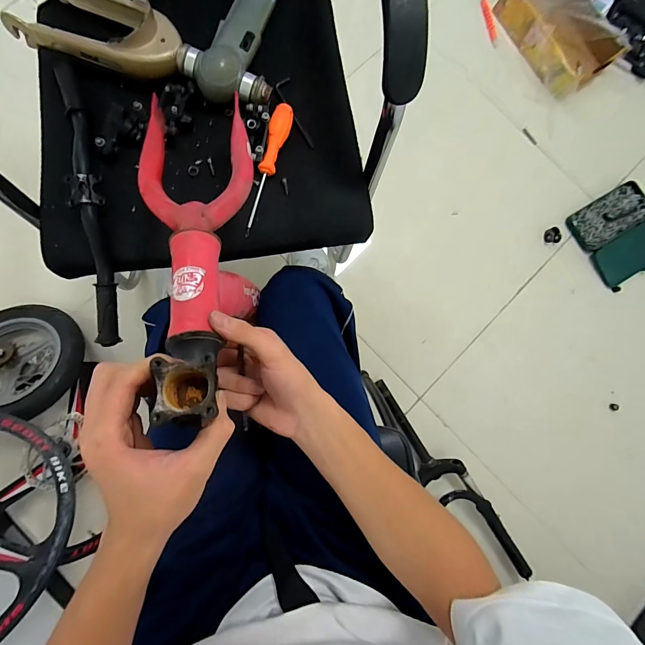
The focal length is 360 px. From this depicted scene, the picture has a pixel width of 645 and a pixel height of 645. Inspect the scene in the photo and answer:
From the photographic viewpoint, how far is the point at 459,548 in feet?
1.091

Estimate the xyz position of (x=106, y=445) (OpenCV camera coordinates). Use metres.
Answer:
(-0.134, 0.076, 0.217)

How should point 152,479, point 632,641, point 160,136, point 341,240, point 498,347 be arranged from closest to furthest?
point 152,479 → point 632,641 → point 160,136 → point 341,240 → point 498,347

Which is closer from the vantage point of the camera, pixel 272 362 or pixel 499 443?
pixel 272 362

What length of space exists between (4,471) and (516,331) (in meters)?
1.419

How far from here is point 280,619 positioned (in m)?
0.344

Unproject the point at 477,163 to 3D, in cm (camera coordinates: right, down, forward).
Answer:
(46.7, -48.8, 108.9)

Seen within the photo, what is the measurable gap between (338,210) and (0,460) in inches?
41.03

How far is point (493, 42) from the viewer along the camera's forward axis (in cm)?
107.9

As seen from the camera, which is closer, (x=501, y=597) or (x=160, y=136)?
(x=501, y=597)

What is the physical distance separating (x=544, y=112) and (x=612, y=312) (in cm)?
61.1

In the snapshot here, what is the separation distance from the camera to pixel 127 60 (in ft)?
1.496

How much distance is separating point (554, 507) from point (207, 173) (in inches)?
50.95

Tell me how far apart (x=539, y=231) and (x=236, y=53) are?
0.947m

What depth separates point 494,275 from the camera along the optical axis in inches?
41.01

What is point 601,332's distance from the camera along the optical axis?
107.4 centimetres

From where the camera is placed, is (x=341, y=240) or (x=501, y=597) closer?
(x=501, y=597)

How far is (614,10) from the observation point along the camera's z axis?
109.6 centimetres

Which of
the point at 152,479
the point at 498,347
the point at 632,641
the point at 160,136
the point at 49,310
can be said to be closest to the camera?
the point at 152,479

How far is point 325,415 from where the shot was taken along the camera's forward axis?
1.063ft

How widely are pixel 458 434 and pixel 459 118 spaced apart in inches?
37.55

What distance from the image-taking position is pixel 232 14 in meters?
0.492

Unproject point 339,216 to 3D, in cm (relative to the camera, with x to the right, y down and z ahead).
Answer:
(2.3, -16.2, 53.3)
